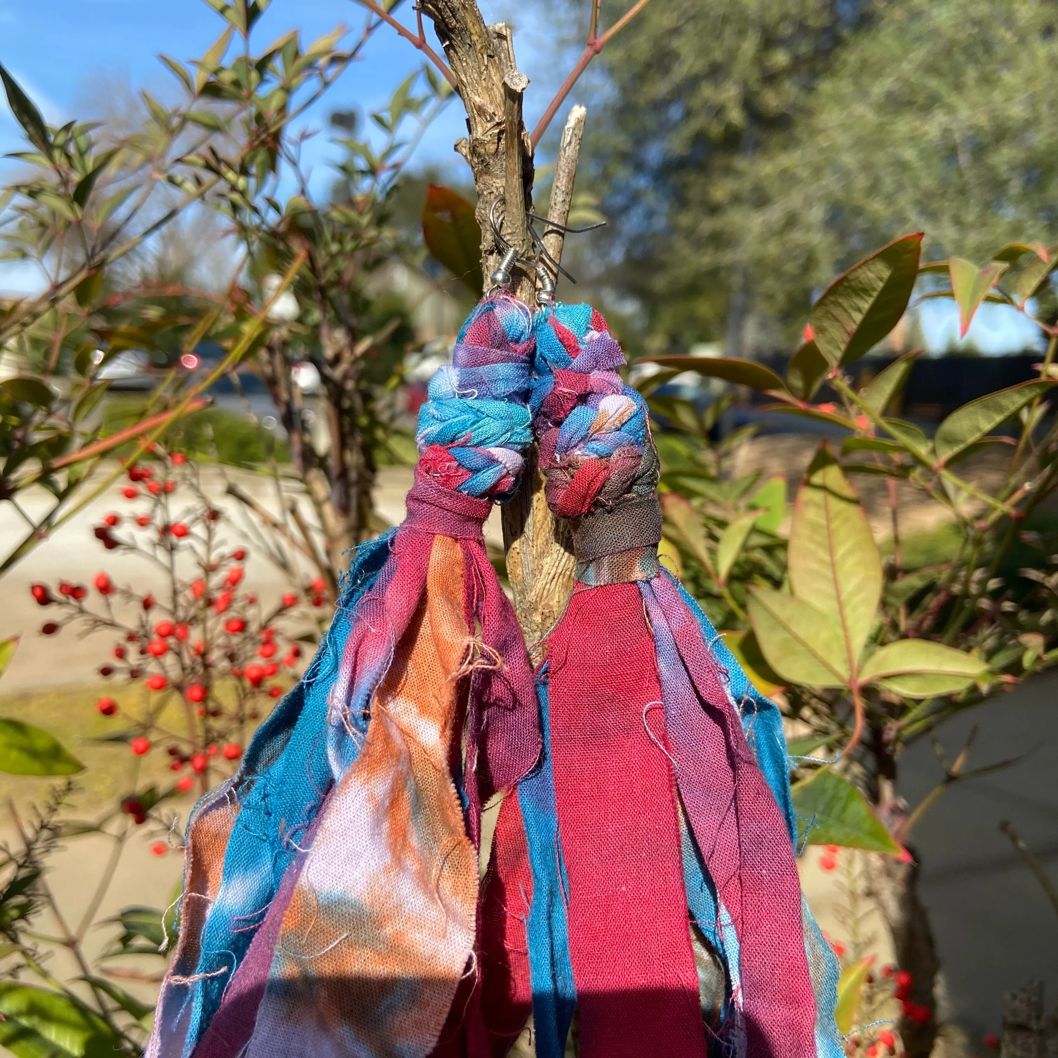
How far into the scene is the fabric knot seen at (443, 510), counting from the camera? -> Approximately 23.8cm
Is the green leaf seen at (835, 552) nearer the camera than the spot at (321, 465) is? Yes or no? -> Yes
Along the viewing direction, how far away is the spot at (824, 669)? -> Approximately 30.5cm
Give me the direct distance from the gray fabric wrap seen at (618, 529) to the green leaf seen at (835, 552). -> Approximately 9.2cm
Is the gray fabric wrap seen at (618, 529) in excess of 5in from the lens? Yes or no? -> Yes
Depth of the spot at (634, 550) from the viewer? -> Approximately 24.5cm
